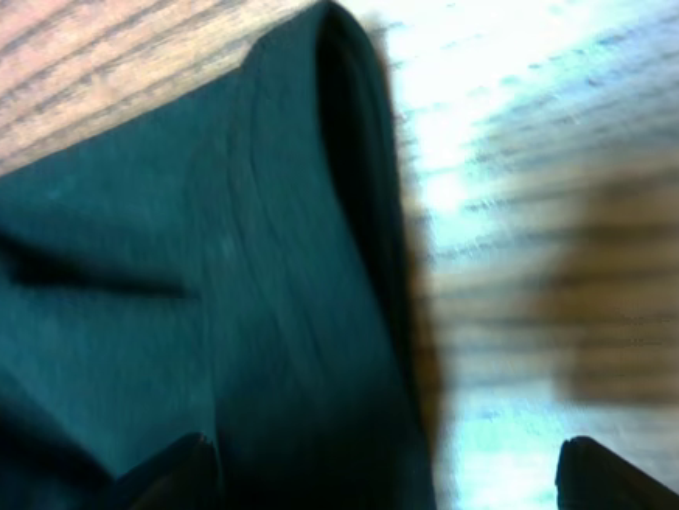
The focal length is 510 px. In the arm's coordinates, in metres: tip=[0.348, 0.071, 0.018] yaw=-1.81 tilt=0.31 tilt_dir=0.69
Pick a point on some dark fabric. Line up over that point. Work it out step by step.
Dark fabric: pixel (149, 289)
Going straight down, the gripper lands at: (410, 405)
Gap right in the image ≈ -0.070 m
Gap up in the image ≈ 0.022 m
Image right, in the arm's axes = (cos(yaw), sin(yaw)) = (cos(-1.81), sin(-1.81)) = (-0.237, -0.972)
Image up, in the arm's axes = (-sin(yaw), cos(yaw)) = (0.972, -0.237)
Move = gap right * image right + gap up * image up = -0.070 * (-0.237, -0.972) + 0.022 * (0.972, -0.237) = (0.038, 0.063) m
Goal = tip + move = (0.348, 0.071) + (0.038, 0.063) = (0.386, 0.134) m
Distance to move = sqrt(0.038^2 + 0.063^2) = 0.074 m
Lined up before the move (within 0.02 m)? 0.074 >= 0.02, so no
